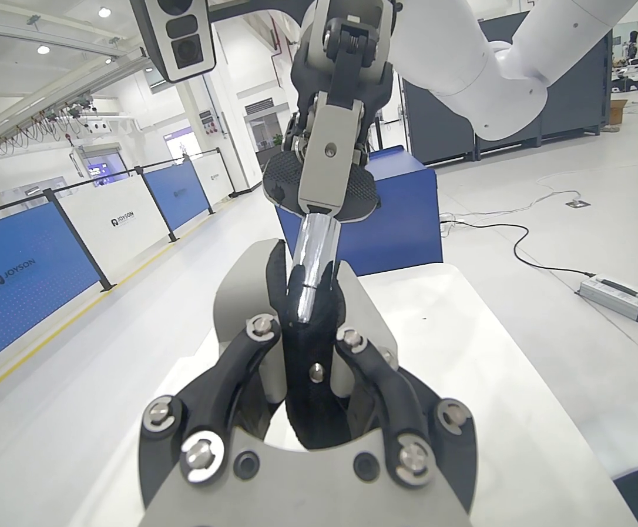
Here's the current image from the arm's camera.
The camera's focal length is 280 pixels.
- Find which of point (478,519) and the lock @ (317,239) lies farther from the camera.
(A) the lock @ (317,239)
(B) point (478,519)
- (B)
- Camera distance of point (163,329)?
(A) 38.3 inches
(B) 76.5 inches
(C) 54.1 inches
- (B)
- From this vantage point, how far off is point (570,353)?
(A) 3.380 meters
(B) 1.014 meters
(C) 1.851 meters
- (B)
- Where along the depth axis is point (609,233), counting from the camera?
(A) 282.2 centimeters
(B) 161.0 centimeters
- (B)
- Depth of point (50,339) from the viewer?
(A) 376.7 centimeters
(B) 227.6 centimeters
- (B)
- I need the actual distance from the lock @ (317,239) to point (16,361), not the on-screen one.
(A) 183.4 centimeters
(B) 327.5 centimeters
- (B)
